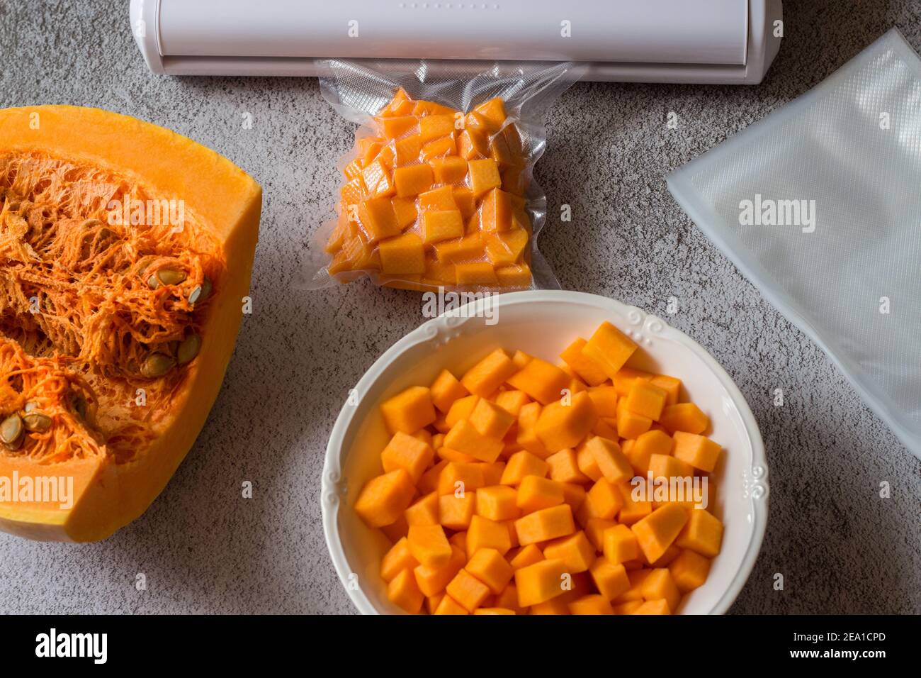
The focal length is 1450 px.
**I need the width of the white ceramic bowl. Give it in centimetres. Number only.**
23.1

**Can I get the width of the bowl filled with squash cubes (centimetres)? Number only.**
23.8

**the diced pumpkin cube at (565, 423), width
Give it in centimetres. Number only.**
2.5

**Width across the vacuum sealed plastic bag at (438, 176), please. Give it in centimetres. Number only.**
15.3

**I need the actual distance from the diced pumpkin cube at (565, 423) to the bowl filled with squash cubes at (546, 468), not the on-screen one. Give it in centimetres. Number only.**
2.8

